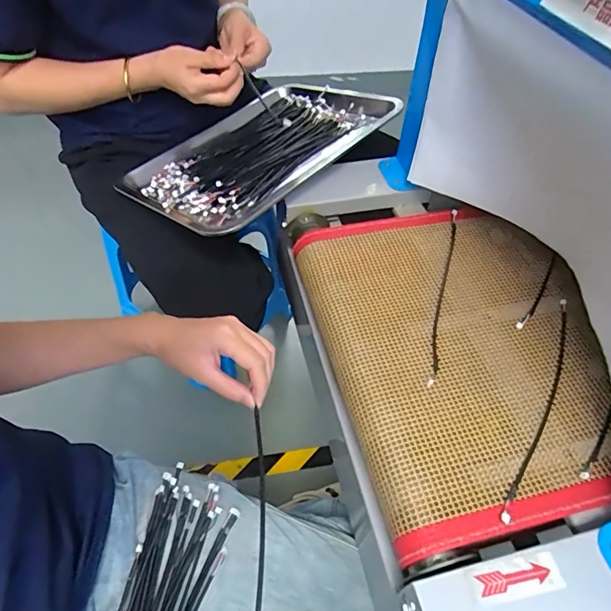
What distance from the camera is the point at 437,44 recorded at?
0.56 m

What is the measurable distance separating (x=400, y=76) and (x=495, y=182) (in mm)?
1708

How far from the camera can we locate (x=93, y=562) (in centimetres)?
38.9

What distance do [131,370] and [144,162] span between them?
1.979 ft

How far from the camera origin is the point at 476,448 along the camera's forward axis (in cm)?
42.7

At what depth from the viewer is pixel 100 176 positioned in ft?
2.35

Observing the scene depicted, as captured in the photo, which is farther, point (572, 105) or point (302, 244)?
point (302, 244)

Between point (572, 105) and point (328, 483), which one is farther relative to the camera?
point (328, 483)

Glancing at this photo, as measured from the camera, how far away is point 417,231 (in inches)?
24.13

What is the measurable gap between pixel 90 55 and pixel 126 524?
24.91 inches

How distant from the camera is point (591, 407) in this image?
45.9cm

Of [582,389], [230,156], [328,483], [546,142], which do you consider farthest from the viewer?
[328,483]

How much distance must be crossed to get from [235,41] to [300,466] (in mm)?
832

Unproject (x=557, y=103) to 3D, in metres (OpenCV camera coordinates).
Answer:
(0.209, -0.167, 0.379)

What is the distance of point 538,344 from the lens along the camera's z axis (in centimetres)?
50.0

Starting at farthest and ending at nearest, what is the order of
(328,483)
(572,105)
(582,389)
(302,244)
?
1. (328,483)
2. (302,244)
3. (582,389)
4. (572,105)

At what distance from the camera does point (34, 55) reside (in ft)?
2.11

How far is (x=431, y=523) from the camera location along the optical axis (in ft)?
1.26

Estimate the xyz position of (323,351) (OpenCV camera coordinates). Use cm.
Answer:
(2.1, 5.4, 53.9)

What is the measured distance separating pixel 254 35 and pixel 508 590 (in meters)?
0.78

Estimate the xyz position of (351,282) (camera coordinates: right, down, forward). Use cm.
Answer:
(5.7, -2.8, 56.3)

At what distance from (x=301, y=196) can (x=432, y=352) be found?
0.28 meters

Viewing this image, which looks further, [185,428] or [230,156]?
[185,428]
